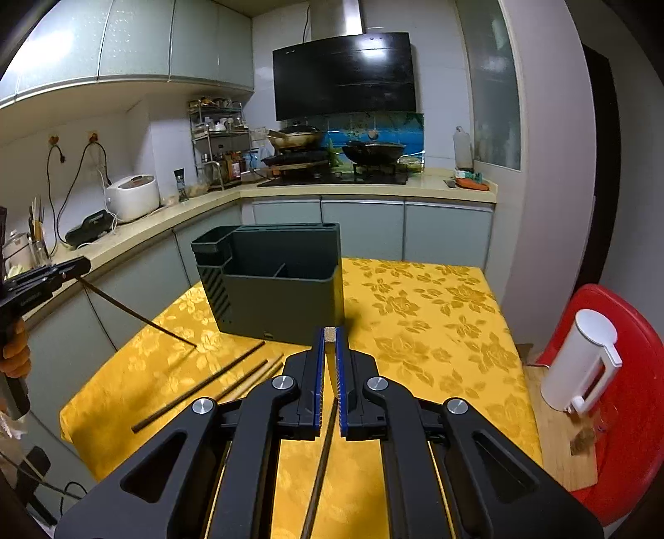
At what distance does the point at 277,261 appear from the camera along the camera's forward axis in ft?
1.192

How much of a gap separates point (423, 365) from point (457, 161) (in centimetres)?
132.2

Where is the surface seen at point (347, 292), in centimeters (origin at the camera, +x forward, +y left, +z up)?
(49.5, -3.4, -4.0)

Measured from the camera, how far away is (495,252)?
86.9 centimetres

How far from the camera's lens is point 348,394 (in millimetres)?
71

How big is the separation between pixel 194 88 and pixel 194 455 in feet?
5.347

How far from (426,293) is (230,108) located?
1.655m

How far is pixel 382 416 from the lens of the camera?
0.209 ft

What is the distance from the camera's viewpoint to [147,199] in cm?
95.8

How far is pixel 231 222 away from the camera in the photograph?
1.199m

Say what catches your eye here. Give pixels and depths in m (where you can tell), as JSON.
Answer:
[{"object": "dark green utensil holder", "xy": [274, 282], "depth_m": 0.326}, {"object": "white jug", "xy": [581, 365]}, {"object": "red chair", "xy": [623, 398]}, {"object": "light chopstick", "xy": [330, 334]}, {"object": "yellow flowered cloth", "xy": [423, 315], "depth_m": 0.409}]

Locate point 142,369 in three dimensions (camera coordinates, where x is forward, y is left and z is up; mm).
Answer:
(314, 308, -160)

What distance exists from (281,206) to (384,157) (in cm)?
55.0

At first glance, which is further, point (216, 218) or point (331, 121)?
point (331, 121)

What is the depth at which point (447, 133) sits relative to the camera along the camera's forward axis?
1232 millimetres

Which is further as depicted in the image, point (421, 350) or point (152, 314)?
point (152, 314)

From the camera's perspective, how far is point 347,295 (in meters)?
0.485

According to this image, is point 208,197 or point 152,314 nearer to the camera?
point 152,314
